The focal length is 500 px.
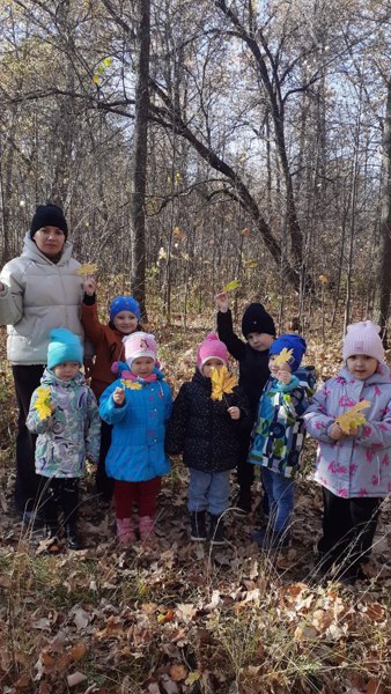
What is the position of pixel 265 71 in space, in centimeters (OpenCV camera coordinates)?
(183, -722, 1305)

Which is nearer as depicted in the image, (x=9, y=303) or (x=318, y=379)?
(x=9, y=303)

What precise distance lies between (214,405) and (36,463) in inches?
55.6

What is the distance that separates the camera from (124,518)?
391 centimetres

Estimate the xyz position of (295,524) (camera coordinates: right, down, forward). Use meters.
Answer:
(0.89, 1.57, 4.41)

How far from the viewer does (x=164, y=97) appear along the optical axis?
10891mm

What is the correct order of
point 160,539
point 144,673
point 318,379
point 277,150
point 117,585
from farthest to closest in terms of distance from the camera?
point 277,150
point 318,379
point 160,539
point 117,585
point 144,673

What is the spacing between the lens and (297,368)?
393cm

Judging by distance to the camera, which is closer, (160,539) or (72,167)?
(160,539)

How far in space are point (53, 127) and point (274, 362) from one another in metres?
7.54

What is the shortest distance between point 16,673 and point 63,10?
1027cm

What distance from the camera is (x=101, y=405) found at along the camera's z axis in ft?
12.0

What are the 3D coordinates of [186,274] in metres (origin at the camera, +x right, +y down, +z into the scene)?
(-0.21, -1.75, 12.05)

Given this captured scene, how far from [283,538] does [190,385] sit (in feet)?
4.75

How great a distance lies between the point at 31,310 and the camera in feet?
12.6

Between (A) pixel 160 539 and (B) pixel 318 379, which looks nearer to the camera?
(A) pixel 160 539

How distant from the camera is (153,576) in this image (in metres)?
3.49

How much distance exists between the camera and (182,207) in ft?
40.7

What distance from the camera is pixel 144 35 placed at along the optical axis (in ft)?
28.3

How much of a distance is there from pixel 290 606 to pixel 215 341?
186 centimetres

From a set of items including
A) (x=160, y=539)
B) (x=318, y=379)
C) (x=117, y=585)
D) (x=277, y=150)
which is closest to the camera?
(x=117, y=585)

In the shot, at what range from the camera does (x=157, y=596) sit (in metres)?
3.35

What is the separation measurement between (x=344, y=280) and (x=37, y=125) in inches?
407
